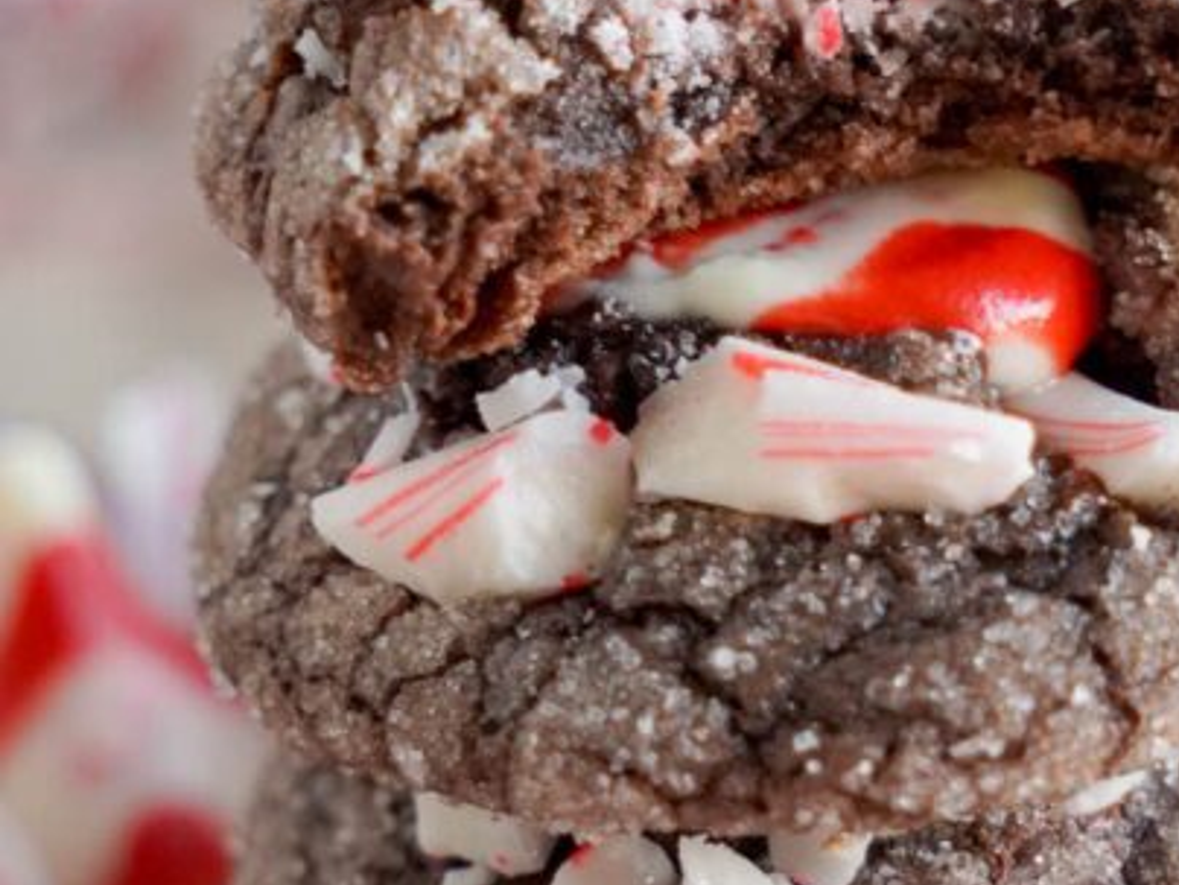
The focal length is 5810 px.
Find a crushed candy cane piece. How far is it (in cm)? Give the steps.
Position in the image: (818, 442)
Endpoints: (637, 424), (1031, 460)
Span in pixels = √((1031 - 637)² + (460 - 424)²) = 396 px
Actual span ≈ 1.7 cm
Distance = focal length × actual span / span in pixels = 5810 × 1.7 / 396 = 24.9 cm
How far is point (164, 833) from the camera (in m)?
0.347
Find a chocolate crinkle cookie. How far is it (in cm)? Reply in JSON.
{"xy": [733, 97], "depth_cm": 25.6}
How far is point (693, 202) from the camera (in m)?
0.260
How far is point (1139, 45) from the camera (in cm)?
25.6
